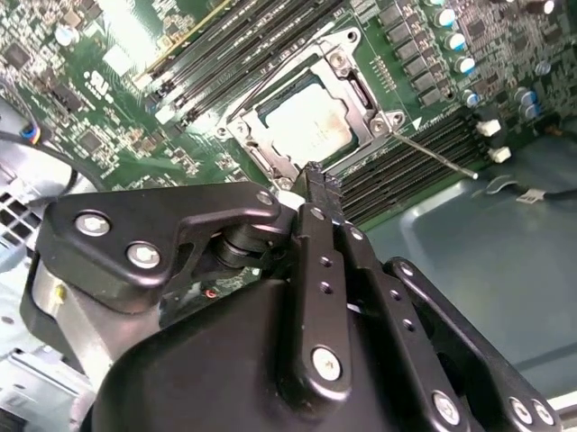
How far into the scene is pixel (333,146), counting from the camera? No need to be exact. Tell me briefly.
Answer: Its depth is about 0.22 m.
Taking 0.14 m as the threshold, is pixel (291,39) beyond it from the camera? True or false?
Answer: true
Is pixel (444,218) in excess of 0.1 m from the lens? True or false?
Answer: true
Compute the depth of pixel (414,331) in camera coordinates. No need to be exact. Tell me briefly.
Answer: 0.08 m, roughly.
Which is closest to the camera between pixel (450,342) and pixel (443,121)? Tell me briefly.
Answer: Pixel (450,342) is closer.
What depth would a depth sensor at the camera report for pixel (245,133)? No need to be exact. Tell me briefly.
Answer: About 0.22 m.
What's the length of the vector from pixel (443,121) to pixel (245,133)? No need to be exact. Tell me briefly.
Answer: Looks like 0.12 m.
